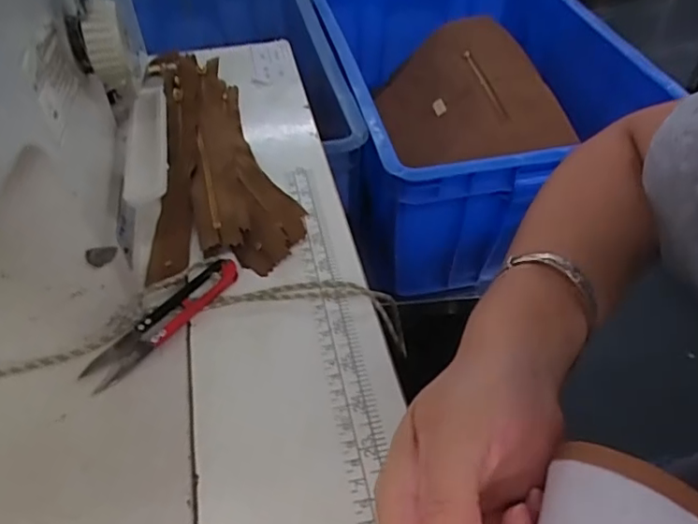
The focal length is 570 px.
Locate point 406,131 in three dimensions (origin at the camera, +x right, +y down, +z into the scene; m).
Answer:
(0.085, -0.194, 0.847)

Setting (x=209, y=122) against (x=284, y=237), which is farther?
(x=209, y=122)

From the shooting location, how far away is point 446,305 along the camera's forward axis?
0.704m

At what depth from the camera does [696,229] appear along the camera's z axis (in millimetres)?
305

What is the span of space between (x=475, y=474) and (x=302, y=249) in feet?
0.680

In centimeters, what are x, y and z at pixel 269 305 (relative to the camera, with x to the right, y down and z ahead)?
(-4.8, 2.7, 34.7)

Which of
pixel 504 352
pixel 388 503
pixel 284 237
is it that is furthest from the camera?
pixel 284 237

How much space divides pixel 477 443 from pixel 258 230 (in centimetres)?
21.6

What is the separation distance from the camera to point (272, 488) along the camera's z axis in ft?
0.906

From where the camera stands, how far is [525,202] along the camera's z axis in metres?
0.596

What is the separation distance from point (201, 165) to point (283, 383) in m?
0.189

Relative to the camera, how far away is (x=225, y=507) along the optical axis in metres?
0.270

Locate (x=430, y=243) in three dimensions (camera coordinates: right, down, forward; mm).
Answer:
(90, -20, 629)

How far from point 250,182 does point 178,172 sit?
5.7 cm

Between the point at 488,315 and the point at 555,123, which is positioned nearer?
the point at 488,315

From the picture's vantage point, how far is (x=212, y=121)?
0.453 m

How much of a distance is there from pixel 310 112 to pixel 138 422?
295 mm

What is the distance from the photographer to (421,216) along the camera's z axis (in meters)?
0.591

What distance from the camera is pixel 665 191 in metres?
0.314

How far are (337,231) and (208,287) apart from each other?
3.79 inches

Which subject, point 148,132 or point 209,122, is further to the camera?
point 209,122

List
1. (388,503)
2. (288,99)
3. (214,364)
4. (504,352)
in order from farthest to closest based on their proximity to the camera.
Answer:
(288,99)
(214,364)
(504,352)
(388,503)

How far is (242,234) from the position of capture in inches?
14.72
